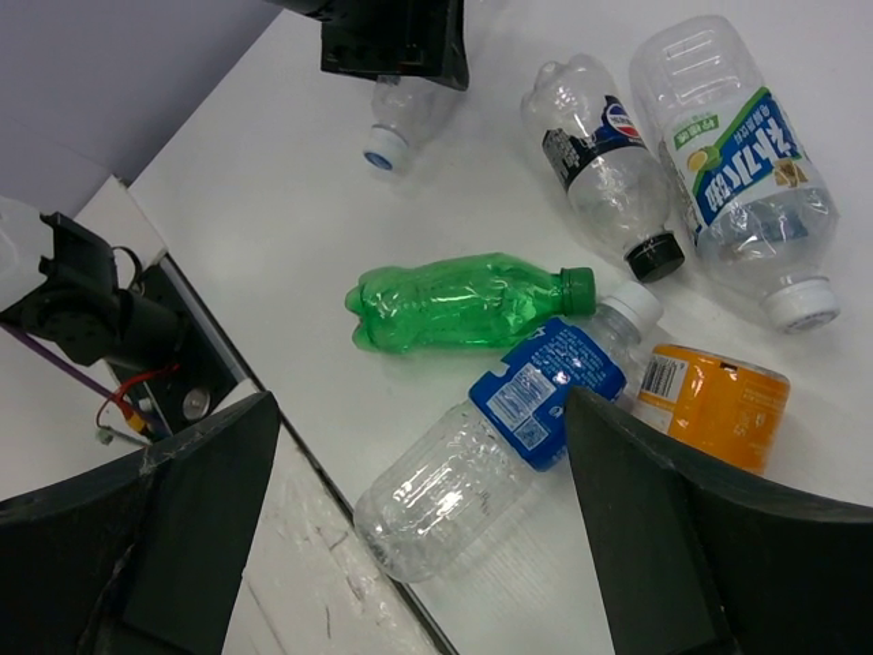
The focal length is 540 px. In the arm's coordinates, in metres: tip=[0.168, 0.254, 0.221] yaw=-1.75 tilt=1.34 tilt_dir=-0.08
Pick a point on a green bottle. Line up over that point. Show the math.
Green bottle: at (464, 300)
Spot straight below the gripper: (572, 498)
Gap right in the picture ≈ -0.043 m
Gap up in the picture ≈ 0.114 m
Picture right, in the arm's axes = (cos(yaw), sin(yaw)) = (cos(-1.75), sin(-1.75)) = (-0.178, -0.984)
Picture up, in the arm's axes = (-sin(yaw), cos(yaw)) = (0.984, -0.178)
Move = gap right × picture right + gap up × picture up = -0.043 × (-0.178, -0.984) + 0.114 × (0.984, -0.178) = (0.120, 0.022) m
Target = tip + move = (0.168, 0.254) + (0.120, 0.022) = (0.288, 0.276) m
Length of the move = √(0.120² + 0.022²) = 0.122 m
Lined up before moving (within 0.02 m)? 0.122 ≥ 0.02, so no
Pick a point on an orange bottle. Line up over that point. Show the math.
Orange bottle: at (716, 403)
Spot straight below the gripper: (572, 498)
Gap right in the picture ≈ 0.081 m
Gap up in the picture ≈ 0.026 m
Picture right, in the arm's axes = (cos(yaw), sin(yaw)) = (cos(-1.75), sin(-1.75)) = (-0.178, -0.984)
Picture up, in the arm's axes = (-sin(yaw), cos(yaw)) = (0.984, -0.178)
Move = gap right × picture right + gap up × picture up = 0.081 × (-0.178, -0.984) + 0.026 × (0.984, -0.178) = (0.011, -0.084) m
Target = tip + move = (0.168, 0.254) + (0.011, -0.084) = (0.179, 0.170) m
Length of the move = √(0.011² + (-0.084)²) = 0.085 m
Lined up before moving (within 0.02 m)? 0.085 ≥ 0.02, so no
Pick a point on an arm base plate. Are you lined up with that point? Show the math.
Arm base plate: at (173, 392)
Spot straight below the gripper: (572, 498)
Gap right in the picture ≈ -0.341 m
Gap up in the picture ≈ 0.113 m
Picture right, in the arm's axes = (cos(yaw), sin(yaw)) = (cos(-1.75), sin(-1.75)) = (-0.178, -0.984)
Picture up, in the arm's axes = (-sin(yaw), cos(yaw)) = (0.984, -0.178)
Move = gap right × picture right + gap up × picture up = -0.341 × (-0.178, -0.984) + 0.113 × (0.984, -0.178) = (0.172, 0.315) m
Target = tip + move = (0.168, 0.254) + (0.172, 0.315) = (0.340, 0.569) m
Length of the move = √(0.172² + 0.315²) = 0.359 m
Lined up (within 0.02 m)? 0.359 ≥ 0.02, so no
